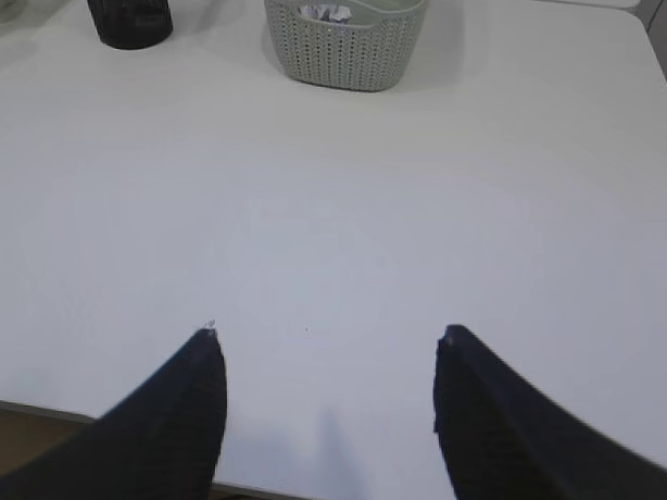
Measured from the camera, the closer of pixel 318,490 and pixel 493,230 is pixel 318,490.
The distance between the camera and pixel 439,65 comes out to 55.9cm.
The camera is separated from pixel 381,360 by 36.0cm.
The picture puts pixel 402,269 at a depth of 40.4cm.
